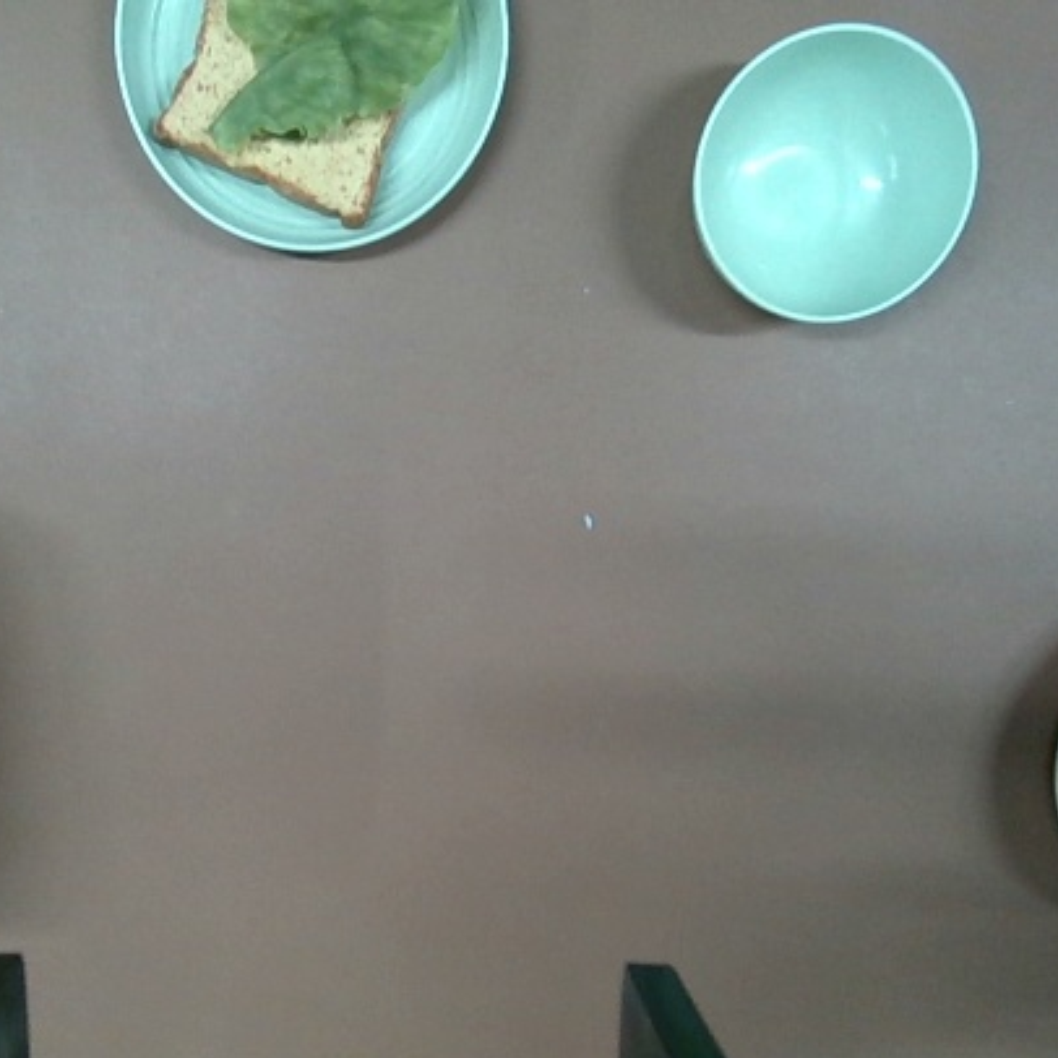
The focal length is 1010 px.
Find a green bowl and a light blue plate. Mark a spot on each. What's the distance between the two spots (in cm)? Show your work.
Green bowl: at (835, 170), depth ≈ 52.2 cm
Light blue plate: at (446, 123), depth ≈ 52.5 cm
Difference across the image ≈ 20.4 cm
Depth difference = 52.5 - 52.2 = 0.3 cm
Straight-line distance = sqrt(difference across the image^2 + depth difference^2) = sqrt(20.4^2 + 0.3^2) = 20.4 cm
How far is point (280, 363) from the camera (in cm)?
55.9
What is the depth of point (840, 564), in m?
0.572
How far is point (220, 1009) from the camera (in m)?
0.641
